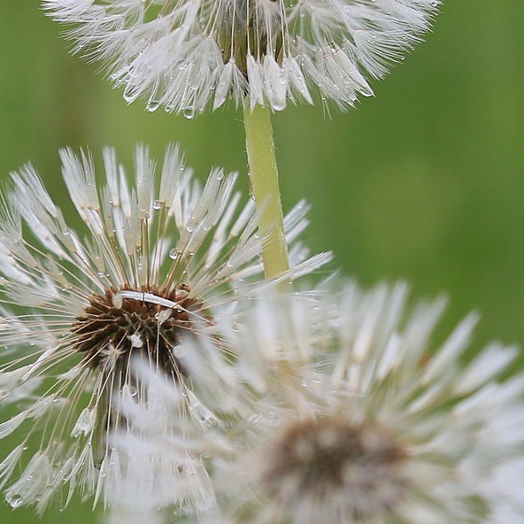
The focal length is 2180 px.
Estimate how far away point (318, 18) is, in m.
0.237
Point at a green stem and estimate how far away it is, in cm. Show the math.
Location: (265, 189)
Endpoints: (256, 106), (278, 276)
Apparent size = sqrt((278 - 256)^2 + (276 - 106)^2) = 171 px
True size ≈ 1.7 cm
Distance from the camera = focal length * true size / apparent size = 2180 * 1.7 / 171 = 21.7 cm
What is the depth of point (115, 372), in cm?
22.1
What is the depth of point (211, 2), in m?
0.237
